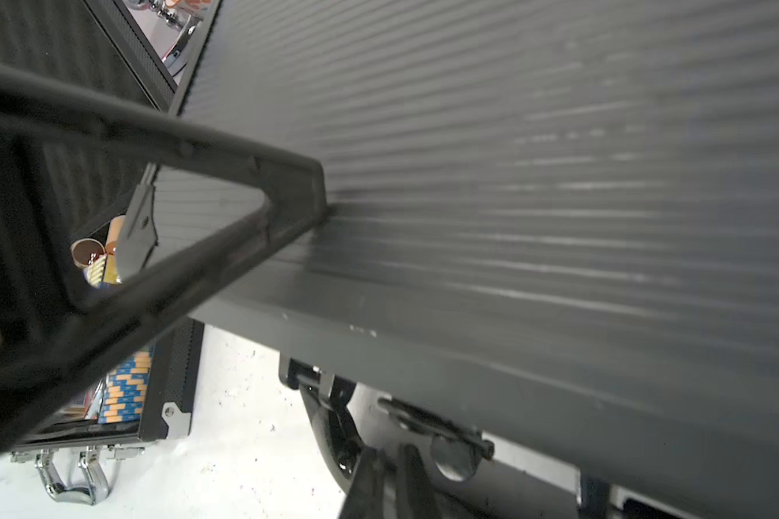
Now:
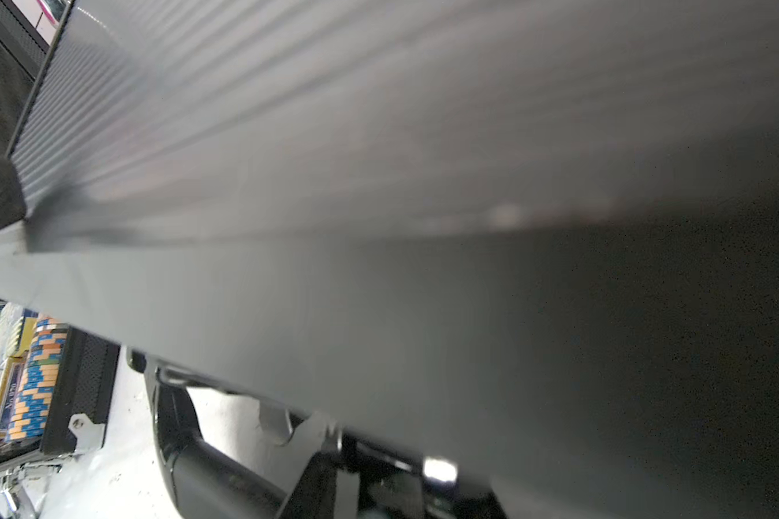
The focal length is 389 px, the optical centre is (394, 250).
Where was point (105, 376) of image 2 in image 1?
[190, 366]
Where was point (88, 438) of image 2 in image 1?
[177, 426]
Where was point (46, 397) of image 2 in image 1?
[139, 383]
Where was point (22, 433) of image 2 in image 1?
[118, 417]
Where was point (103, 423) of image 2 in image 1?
[189, 412]
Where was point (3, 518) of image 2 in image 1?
[67, 488]
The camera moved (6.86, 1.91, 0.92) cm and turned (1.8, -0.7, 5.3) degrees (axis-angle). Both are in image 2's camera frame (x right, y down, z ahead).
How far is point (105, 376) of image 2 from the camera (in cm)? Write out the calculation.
Match in image 1: (190, 366)
Lens distortion: small, but non-square pixels can throw off triangulation
Depth by eye ≈ 27.9 cm
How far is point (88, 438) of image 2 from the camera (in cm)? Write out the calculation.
Match in image 1: (177, 426)
Lens distortion: small, but non-square pixels can throw off triangulation
Depth by eye ≈ 26.1 cm
